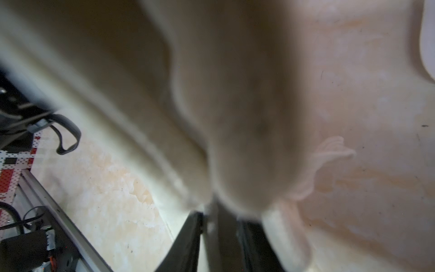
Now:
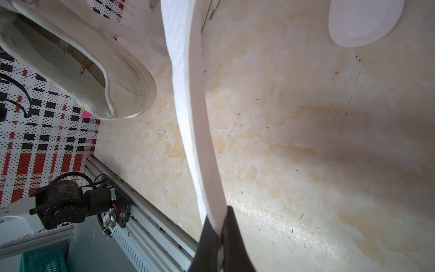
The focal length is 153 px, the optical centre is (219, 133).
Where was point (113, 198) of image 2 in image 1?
[49, 247]
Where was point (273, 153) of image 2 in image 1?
[310, 233]
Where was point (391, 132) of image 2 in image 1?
out of view
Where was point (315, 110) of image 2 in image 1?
[384, 179]
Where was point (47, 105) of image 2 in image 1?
out of view
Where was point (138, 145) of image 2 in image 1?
[94, 172]
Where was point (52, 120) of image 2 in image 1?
out of view
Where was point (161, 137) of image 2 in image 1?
[128, 168]
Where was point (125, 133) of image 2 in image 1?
[77, 151]
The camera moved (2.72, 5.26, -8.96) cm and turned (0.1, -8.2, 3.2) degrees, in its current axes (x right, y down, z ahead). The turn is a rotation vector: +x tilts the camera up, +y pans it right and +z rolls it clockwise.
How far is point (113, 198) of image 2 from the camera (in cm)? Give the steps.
In image 1: (49, 247)
Lens distortion: small, but non-square pixels can throw off triangulation
Estimated depth ≈ 42.1 cm
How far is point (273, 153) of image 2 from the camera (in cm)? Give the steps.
In image 1: (310, 233)
Lens distortion: small, but non-square pixels can throw off triangulation
Estimated depth ≈ 21.0 cm
